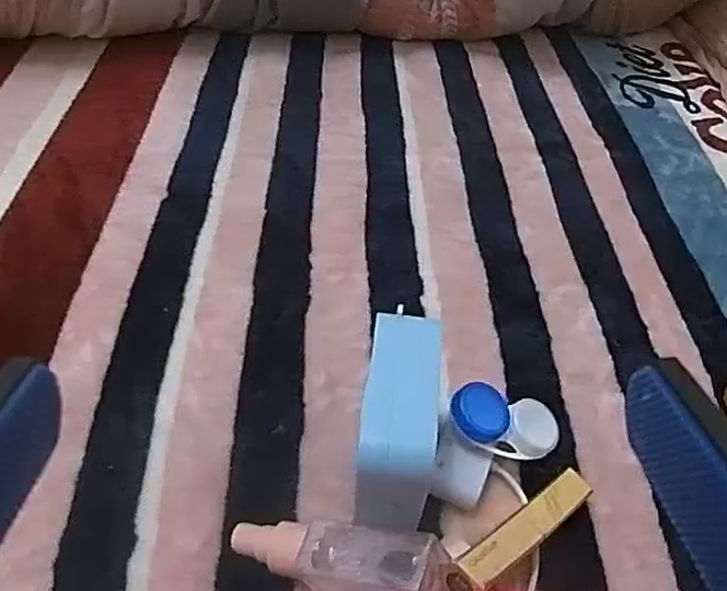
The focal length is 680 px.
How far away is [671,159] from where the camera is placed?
1.686ft

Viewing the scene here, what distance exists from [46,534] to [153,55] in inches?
17.57

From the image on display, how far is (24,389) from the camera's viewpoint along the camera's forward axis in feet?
0.327

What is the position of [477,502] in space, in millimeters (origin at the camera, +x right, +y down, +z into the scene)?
(53, 99, 305)

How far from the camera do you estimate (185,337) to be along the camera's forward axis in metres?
0.354

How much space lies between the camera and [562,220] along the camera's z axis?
1.482 ft

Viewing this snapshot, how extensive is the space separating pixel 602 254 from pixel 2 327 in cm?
37.5

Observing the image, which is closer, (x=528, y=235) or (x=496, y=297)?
(x=496, y=297)

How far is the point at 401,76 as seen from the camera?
575 mm

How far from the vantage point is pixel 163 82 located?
0.535 meters

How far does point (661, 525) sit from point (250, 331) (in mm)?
238

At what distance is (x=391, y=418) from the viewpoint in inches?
9.77

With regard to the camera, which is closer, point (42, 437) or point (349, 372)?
point (42, 437)

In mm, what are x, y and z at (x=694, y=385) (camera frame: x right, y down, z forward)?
(54, 17, 101)

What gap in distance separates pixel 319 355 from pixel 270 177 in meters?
0.160

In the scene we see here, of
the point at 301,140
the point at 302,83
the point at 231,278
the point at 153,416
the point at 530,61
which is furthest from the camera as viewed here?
the point at 530,61

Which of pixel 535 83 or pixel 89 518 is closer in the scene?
pixel 89 518

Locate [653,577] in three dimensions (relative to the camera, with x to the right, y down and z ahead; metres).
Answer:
(0.134, 0.138, 0.276)

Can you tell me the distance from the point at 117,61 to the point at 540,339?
0.435m

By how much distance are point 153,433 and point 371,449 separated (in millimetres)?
125

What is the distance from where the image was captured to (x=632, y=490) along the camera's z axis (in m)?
0.310

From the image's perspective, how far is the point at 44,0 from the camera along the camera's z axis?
0.499 metres

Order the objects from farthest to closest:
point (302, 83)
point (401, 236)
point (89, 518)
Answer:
point (302, 83) > point (401, 236) > point (89, 518)
